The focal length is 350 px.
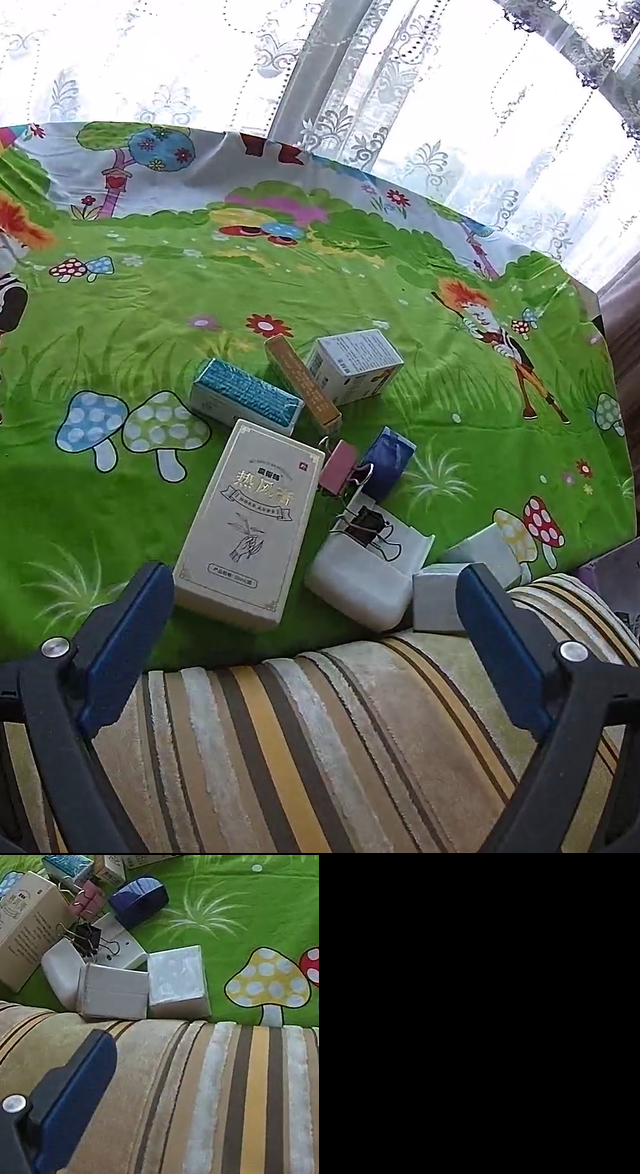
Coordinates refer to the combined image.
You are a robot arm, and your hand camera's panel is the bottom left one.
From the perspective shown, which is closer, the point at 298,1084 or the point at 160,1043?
the point at 298,1084

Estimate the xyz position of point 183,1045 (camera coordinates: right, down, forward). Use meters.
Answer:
(0.013, 0.018, 0.195)

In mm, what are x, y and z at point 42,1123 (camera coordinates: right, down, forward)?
(-30, 28, 79)

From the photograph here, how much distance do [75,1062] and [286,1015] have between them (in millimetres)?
185

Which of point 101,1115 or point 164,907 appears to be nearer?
point 101,1115

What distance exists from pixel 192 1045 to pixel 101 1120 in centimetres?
7.0

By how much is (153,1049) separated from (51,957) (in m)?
0.146

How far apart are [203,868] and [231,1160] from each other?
0.906 ft

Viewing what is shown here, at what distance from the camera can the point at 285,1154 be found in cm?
13.8

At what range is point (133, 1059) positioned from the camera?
0.188 meters

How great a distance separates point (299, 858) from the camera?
29.8 cm

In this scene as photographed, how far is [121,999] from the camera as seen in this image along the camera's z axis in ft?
0.767

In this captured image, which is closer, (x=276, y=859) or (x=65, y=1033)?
(x=65, y=1033)

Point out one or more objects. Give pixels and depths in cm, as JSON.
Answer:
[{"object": "tall beige box", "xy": [20, 931], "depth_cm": 28.0}, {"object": "striped cushion", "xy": [210, 1121], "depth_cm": 15.4}]

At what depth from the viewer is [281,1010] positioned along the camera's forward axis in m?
0.245

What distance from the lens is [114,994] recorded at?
0.762ft

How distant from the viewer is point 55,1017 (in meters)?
0.244

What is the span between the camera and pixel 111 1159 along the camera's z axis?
0.143 m
